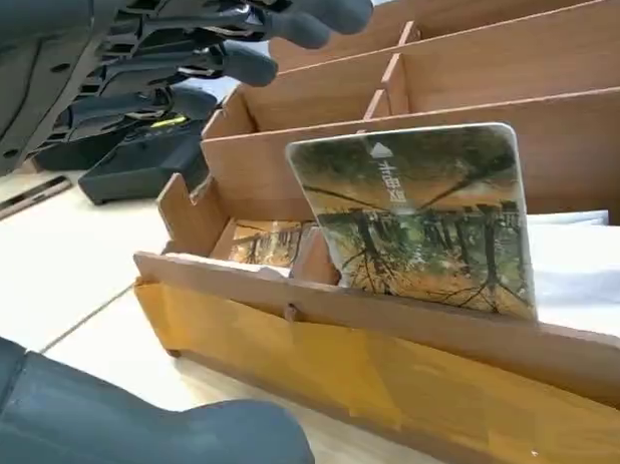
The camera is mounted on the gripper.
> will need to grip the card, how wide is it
2.1 in
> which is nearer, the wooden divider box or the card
The card
